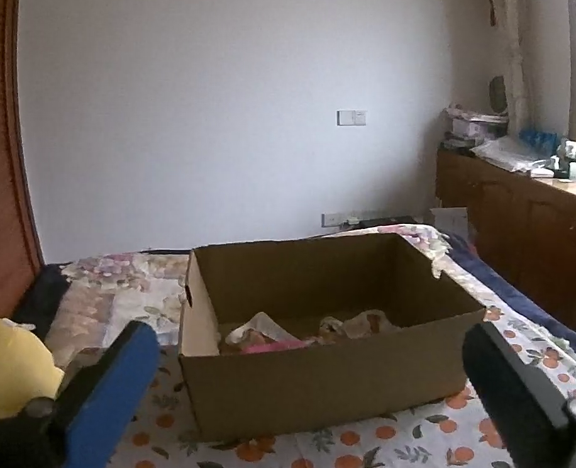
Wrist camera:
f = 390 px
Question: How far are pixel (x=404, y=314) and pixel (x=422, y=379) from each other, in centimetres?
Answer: Estimated: 18.0 cm.

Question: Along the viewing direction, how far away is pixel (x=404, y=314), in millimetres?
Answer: I'd say 550 mm.

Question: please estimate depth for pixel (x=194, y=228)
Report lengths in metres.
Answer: Looks like 2.183 m.

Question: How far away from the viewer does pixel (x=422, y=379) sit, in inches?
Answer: Somewhere near 14.8 in.

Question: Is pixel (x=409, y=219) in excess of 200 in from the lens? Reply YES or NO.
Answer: NO

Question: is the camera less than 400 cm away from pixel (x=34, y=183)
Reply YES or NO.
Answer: YES

